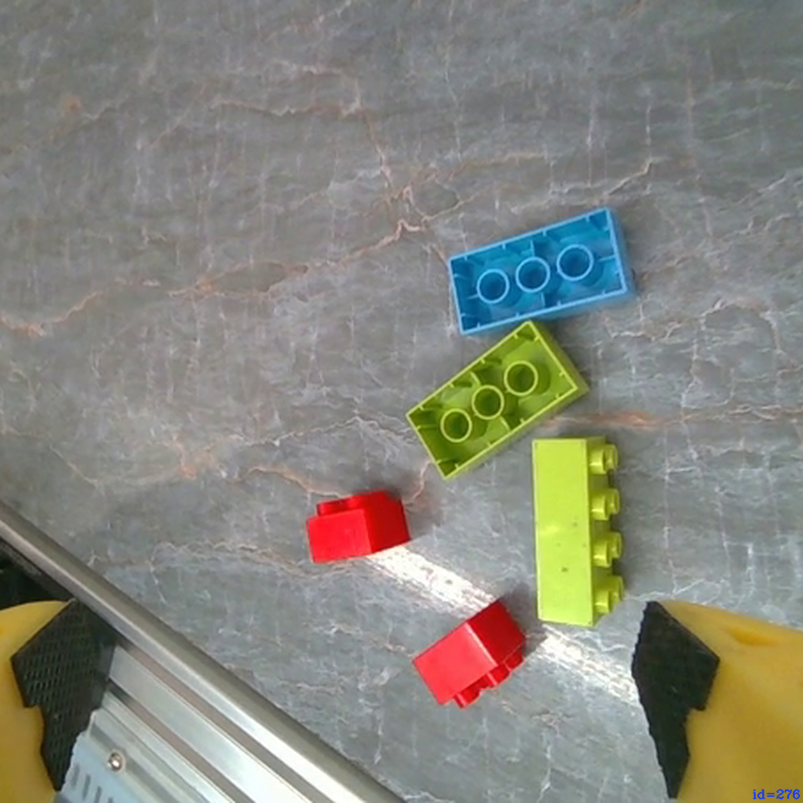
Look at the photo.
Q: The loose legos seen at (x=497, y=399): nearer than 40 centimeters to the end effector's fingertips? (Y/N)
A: Y
